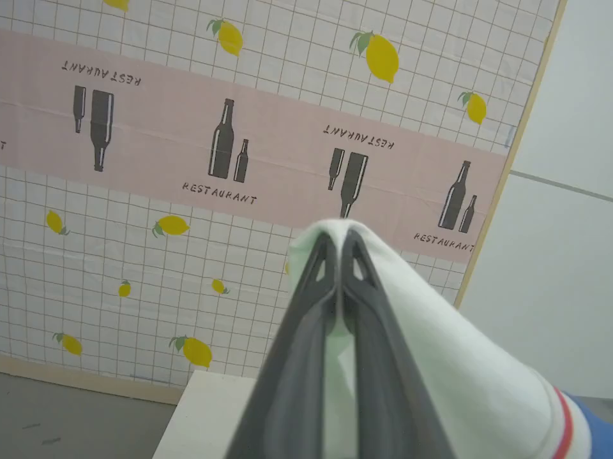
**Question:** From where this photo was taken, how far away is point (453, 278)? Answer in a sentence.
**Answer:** The estimated depth of point (453, 278) from the camera is 0.836 m.

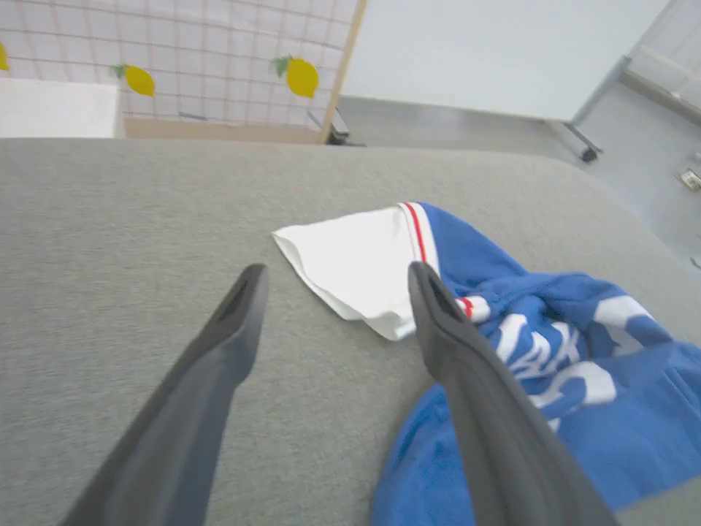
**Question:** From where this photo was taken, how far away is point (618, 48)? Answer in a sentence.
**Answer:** The estimated depth of point (618, 48) from the camera is 1.282 m.

